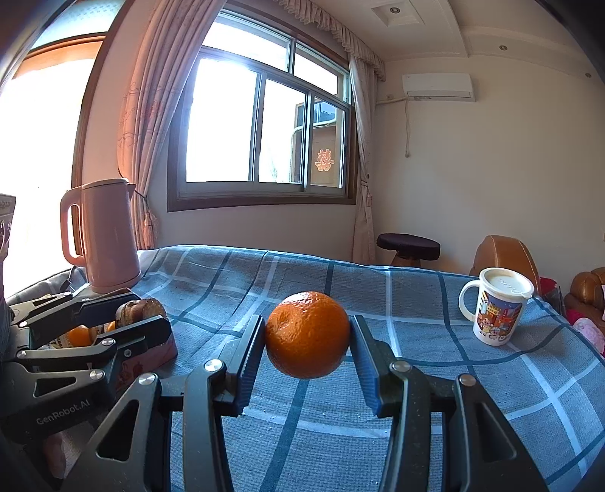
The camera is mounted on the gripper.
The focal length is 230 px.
1. I want to know how far the lidded cartoon mug at (495, 307) is from the camera. (in inches)
9.4 inches
2. I want to know how far point (321, 167) is from the camera. (in inches)
82.6 inches
3. I want to know how far point (366, 369) is from the camera. (in inches)
3.3 inches
4. I want to know how far point (193, 298) is from the camera. (in inches)
14.7 inches
5. I want to know how far point (221, 105) is from the camera. (in inches)
46.4 inches
6. I want to know how far point (203, 383) is from the camera. (in inches)
2.6 inches
